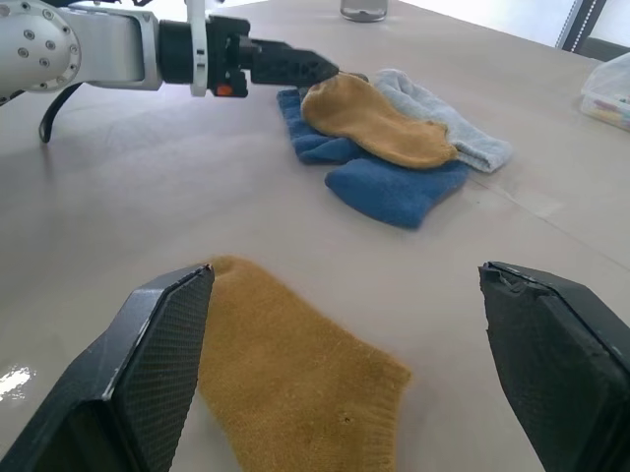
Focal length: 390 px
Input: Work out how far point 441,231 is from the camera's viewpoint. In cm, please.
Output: 27.9 cm from the camera.
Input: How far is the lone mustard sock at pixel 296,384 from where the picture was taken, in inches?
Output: 7.3 in or so.
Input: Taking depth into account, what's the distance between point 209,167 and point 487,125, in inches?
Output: Roughly 11.1 in.
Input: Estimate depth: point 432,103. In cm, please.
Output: I'd estimate 40.2 cm.
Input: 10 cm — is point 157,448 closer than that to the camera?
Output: yes
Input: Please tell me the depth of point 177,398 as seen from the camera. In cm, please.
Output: Somewhere near 7.5 cm.
